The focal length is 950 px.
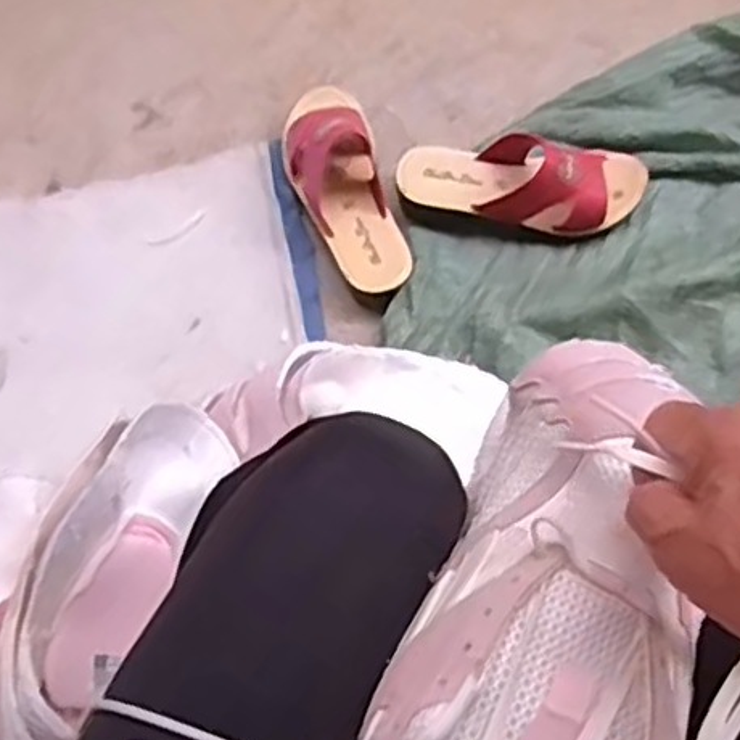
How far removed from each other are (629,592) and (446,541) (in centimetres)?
8.2

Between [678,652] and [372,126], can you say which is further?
[372,126]

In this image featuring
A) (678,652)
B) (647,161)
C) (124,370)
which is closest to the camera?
(678,652)

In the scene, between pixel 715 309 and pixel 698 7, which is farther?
pixel 698 7

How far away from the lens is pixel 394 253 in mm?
856

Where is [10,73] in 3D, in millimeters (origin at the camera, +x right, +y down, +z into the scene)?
(-353, -291, 982)

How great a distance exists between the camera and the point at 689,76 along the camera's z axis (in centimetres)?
91.4

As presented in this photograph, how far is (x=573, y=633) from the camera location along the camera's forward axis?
1.138 ft

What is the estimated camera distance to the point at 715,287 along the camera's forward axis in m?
0.83

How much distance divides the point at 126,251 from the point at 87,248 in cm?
3.8

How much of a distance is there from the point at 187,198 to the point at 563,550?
644mm

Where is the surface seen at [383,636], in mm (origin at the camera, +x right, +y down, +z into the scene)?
(5, 107, 376)

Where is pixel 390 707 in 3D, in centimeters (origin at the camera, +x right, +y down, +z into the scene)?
(0.7, 12.6, 34.7)

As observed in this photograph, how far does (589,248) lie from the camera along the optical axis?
880 millimetres

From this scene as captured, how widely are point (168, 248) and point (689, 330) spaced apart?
18.73 inches

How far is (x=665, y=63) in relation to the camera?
903mm

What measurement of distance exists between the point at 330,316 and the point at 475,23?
340 mm

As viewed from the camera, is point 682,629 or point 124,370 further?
point 124,370

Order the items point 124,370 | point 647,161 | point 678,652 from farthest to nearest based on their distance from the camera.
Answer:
point 647,161, point 124,370, point 678,652

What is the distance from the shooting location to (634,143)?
90.4cm

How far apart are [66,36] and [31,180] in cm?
16.9

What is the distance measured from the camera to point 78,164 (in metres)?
0.94

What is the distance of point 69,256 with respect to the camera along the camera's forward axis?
0.89 meters
